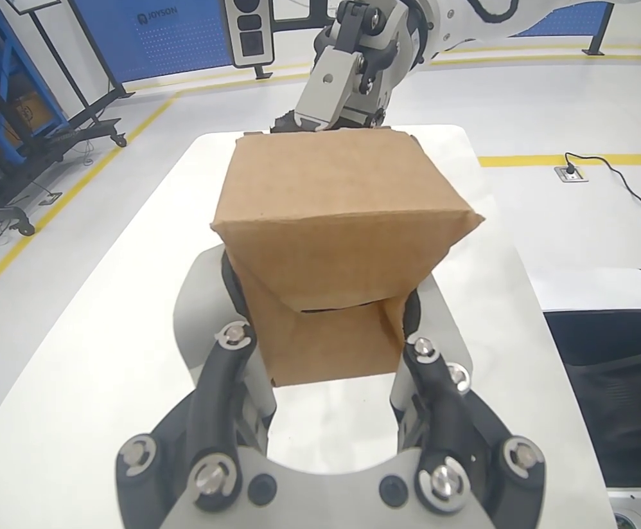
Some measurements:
> Between the carton at pixel (336,199) and the surface at (23,400), which is nearer the lens?
carton at pixel (336,199)
> Between the surface at (520,444) and the surface at (149,24), which is nearer the lens?
surface at (520,444)
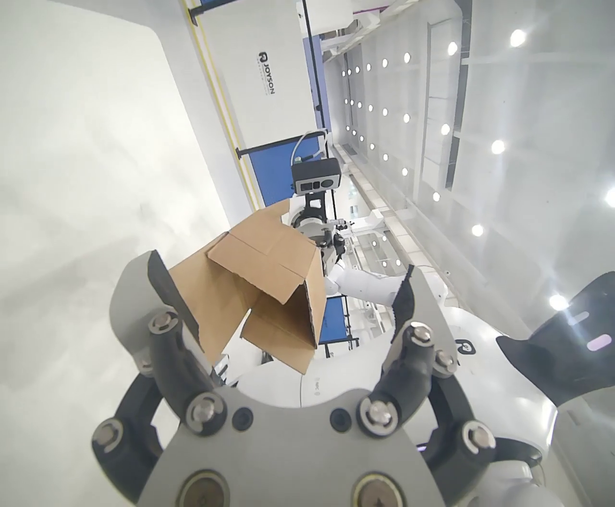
> Between the surface at (391,231) and the surface at (476,119), which is nearer the lens?
surface at (476,119)
> Between the surface at (351,374) and the surface at (365,173), which is nearer the lens?
surface at (351,374)
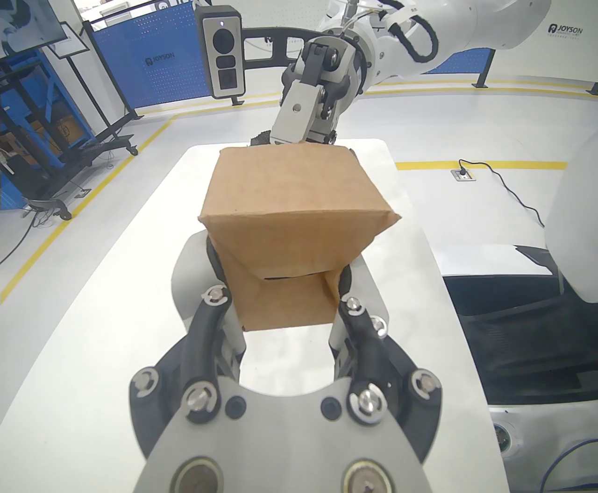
> Between the carton at pixel (289,210) and the surface at (271,38), which is nearer the lens?
carton at pixel (289,210)
> Between the surface at (270,109) and the surface at (54,217), which is nearer the lens?
surface at (54,217)
